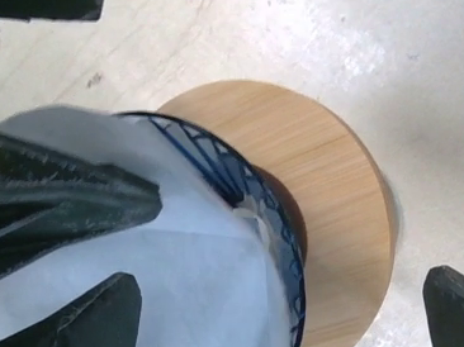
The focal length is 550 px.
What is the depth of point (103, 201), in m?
0.130
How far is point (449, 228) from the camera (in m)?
0.316
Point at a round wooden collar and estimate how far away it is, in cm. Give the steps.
Position in the image: (278, 127)
Endpoints: (239, 81), (363, 332)
Size in the image = sqrt((363 - 239)**2 + (332 - 81)**2) = 280 px
Real size ~ 10.1 cm
Depth = focal length * real size / size in the image = 550 * 10.1 / 280 = 19.8 cm
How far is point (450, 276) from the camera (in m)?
0.137
